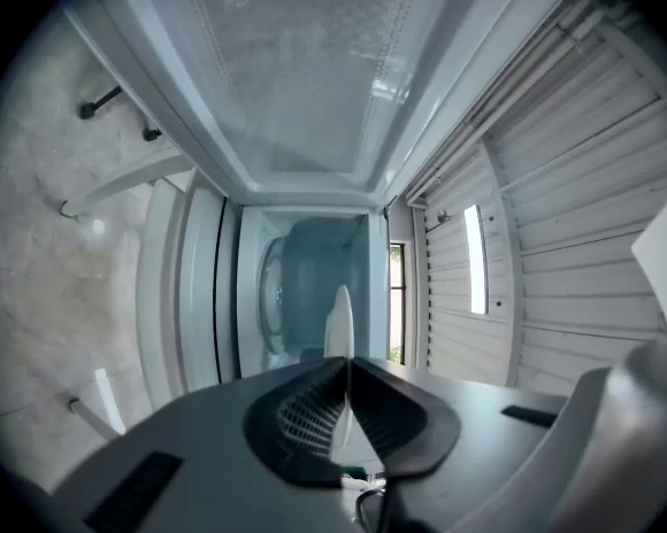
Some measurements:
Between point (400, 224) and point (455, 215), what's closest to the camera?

point (455, 215)

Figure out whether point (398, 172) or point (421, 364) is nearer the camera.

point (398, 172)

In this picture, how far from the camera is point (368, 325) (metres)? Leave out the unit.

0.23

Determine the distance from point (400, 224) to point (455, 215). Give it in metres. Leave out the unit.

1.13

